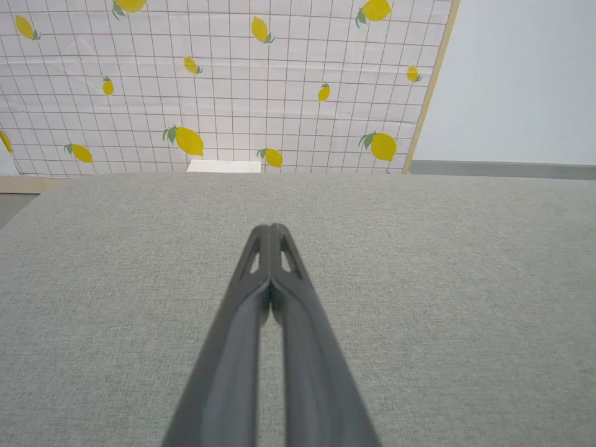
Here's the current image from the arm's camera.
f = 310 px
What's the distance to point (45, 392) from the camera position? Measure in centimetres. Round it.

Point (45, 392) sits about 17cm away.

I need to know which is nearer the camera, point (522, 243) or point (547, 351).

Point (547, 351) is closest.

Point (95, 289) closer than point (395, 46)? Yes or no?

Yes.

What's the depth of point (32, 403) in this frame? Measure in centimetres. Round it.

Around 16cm.

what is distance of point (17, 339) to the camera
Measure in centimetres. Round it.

Its depth is about 19cm.

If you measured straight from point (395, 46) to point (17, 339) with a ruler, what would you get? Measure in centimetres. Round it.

It's about 86cm.

